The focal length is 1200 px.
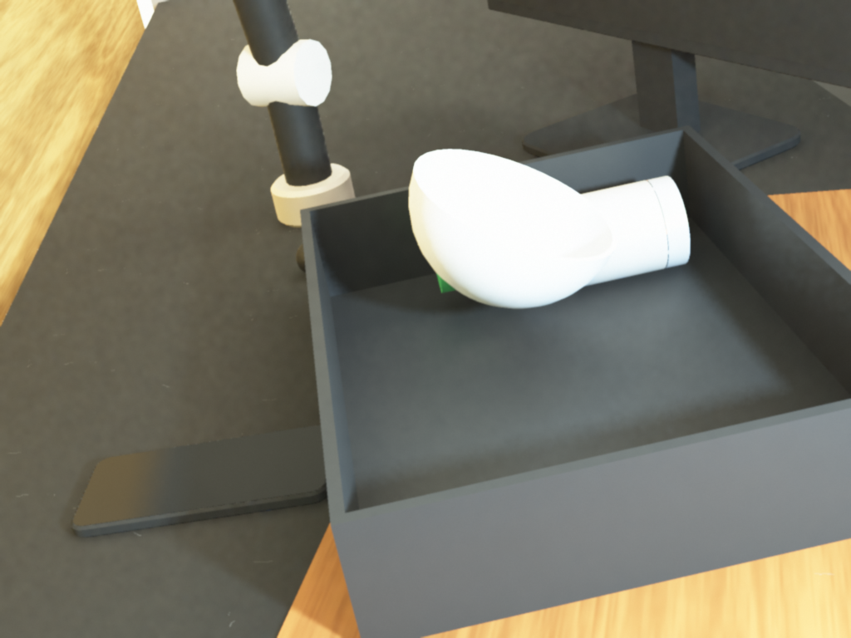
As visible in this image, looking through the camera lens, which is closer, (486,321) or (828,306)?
(828,306)

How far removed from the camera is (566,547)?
56.0cm

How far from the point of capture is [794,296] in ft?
2.42

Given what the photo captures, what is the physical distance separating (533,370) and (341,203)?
0.705 ft

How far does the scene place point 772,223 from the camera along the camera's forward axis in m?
0.75

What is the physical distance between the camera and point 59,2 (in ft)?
5.21

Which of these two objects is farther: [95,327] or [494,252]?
[95,327]

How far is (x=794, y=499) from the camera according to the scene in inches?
22.24

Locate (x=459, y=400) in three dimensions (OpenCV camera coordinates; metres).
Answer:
(0.022, 0.051, 0.751)

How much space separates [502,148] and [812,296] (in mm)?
501

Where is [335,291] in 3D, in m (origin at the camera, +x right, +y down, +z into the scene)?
(-0.069, -0.021, 0.919)

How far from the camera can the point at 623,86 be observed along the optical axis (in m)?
1.26

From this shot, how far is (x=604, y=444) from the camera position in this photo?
0.68 m

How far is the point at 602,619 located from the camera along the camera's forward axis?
1.842ft

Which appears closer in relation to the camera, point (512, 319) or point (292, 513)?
point (292, 513)

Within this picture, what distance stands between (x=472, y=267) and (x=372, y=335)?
160 millimetres

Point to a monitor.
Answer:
[671,72]

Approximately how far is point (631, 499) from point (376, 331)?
1.105 ft
